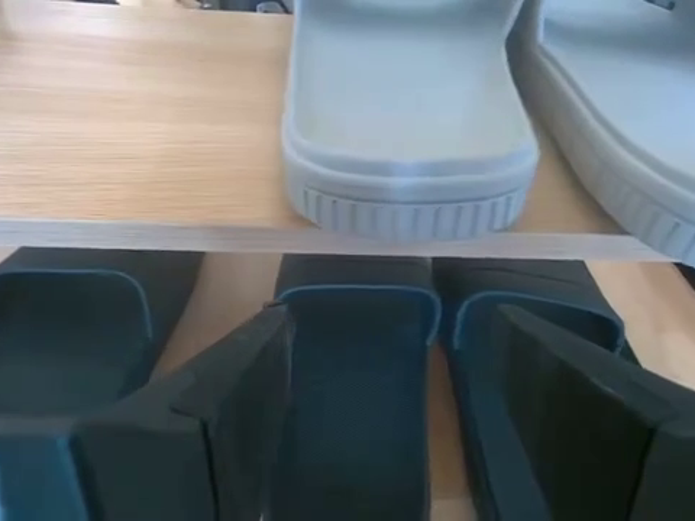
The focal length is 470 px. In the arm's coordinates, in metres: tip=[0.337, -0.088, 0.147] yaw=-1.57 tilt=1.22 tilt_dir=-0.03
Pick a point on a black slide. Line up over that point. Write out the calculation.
Black slide: pixel (351, 476)
Where the gripper would land: (386, 374)
Gap right in the picture ≈ 0.001 m
Gap up in the picture ≈ 0.028 m (measured parallel to the ground, though from here the point appears below the landing spot)
Picture right, in the arm's axes = (cos(yaw), sin(yaw)) = (cos(-1.57), sin(-1.57)) = (0.001, -1.000)
Picture up, in the arm's axes = (-sin(yaw), cos(yaw)) = (1.000, 0.001)
Move = gap right × picture right + gap up × picture up = 0.001 × (0.001, -1.000) + 0.028 × (1.000, 0.001) = (0.028, -0.001) m
Goal = tip + move = (0.337, -0.088) + (0.028, -0.001) = (0.365, -0.089) m
Distance to move = √(0.028² + (-0.001)²) = 0.028 m
Lined up already (within 0.02 m)? 0.028 ≥ 0.02, so no
